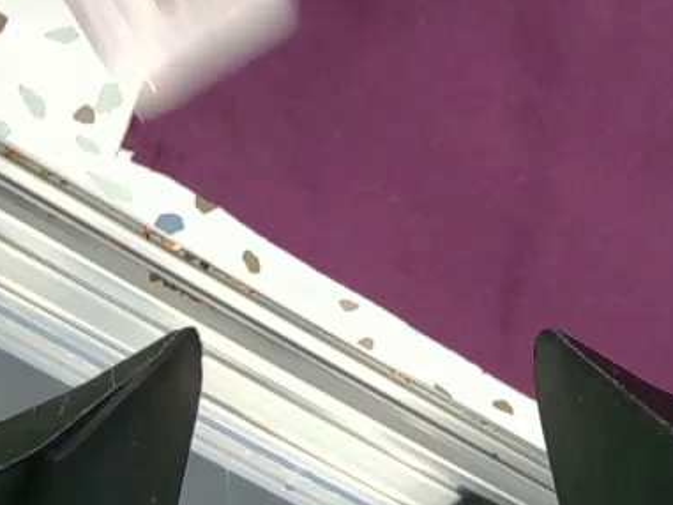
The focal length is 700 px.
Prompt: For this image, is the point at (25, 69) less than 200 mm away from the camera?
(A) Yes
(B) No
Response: (B) No

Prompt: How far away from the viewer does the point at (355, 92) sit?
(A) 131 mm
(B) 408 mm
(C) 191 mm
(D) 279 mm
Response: (D) 279 mm

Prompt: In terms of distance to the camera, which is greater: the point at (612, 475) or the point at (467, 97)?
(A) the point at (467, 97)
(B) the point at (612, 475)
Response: (A) the point at (467, 97)

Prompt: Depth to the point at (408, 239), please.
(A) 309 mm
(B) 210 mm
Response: (A) 309 mm

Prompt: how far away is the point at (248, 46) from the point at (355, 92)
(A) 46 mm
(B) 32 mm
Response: (A) 46 mm

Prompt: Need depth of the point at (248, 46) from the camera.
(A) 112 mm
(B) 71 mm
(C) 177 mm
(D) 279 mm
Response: (D) 279 mm

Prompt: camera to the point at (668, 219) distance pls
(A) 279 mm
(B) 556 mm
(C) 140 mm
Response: (A) 279 mm

